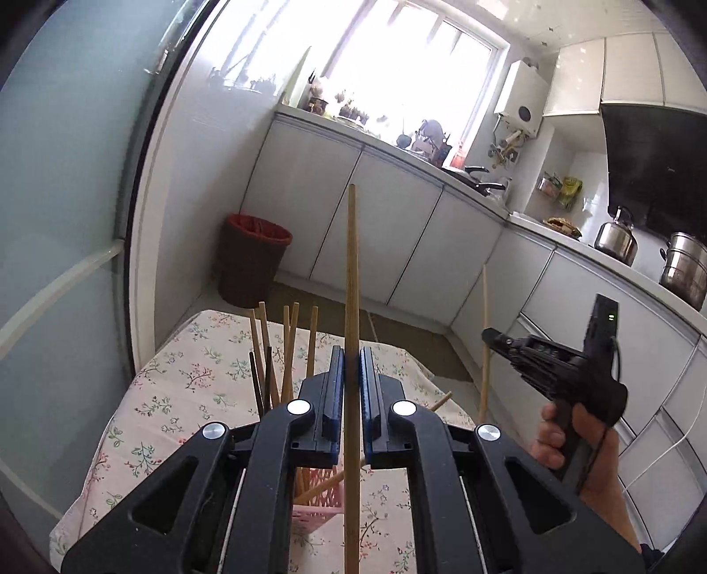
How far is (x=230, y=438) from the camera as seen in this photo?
66mm

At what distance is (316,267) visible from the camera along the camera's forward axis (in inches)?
49.03

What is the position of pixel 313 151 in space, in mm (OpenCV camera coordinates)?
(-166, -572, 1017)

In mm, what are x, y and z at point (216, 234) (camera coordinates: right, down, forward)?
(-500, -203, 896)

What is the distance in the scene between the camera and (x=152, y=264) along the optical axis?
0.297 meters

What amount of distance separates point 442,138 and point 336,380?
1.636 m

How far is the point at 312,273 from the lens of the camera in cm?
125.7

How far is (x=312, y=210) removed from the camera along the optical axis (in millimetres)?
1126

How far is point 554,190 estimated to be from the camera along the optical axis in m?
1.296

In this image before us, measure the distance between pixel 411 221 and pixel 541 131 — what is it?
1.332 metres

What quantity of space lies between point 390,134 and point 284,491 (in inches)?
73.42

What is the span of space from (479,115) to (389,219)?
4.030 ft

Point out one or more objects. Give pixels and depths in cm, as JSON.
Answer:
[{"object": "pink holder", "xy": [316, 499], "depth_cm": 20.3}, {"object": "floral cloth", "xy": [177, 398], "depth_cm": 28.9}]

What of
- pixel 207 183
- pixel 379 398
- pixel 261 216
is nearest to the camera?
pixel 379 398

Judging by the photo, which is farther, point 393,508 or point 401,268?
point 401,268

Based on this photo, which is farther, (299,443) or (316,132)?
(316,132)

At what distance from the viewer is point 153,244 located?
28.3 centimetres

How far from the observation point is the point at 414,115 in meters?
1.560
